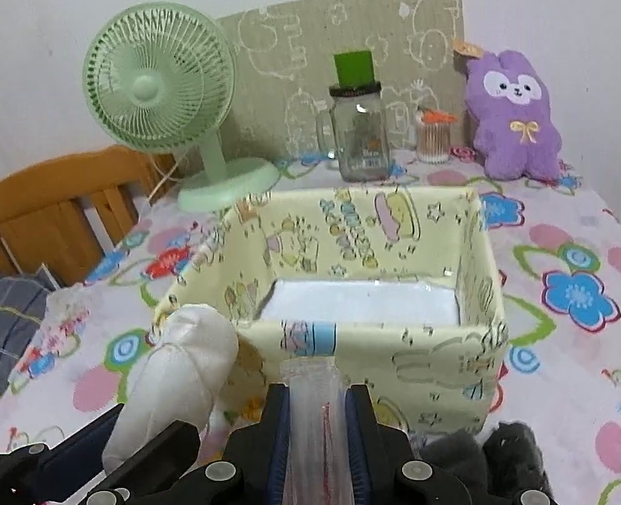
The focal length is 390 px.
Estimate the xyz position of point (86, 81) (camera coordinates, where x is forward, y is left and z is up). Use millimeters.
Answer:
(428, 302, 244)

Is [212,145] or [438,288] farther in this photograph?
[212,145]

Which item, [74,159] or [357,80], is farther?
[74,159]

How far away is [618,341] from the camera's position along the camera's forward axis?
0.236 meters

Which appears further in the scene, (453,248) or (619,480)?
(453,248)

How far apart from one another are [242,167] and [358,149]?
21.4 centimetres

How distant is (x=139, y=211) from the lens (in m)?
0.813

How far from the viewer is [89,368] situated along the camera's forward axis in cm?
32.7

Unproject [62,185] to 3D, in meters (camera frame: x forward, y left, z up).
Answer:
(0.763, 0.577, 0.174)

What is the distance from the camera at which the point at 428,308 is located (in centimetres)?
29.6

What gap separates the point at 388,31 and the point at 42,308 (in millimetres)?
964

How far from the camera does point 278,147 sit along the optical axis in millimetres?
694

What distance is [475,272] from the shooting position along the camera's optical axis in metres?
0.223

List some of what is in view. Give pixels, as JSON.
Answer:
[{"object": "clear plastic packet", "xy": [319, 497]}]

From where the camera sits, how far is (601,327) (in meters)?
0.253

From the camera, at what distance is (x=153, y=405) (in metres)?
0.125

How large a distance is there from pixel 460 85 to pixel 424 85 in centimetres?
6.1

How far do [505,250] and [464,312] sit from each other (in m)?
0.136
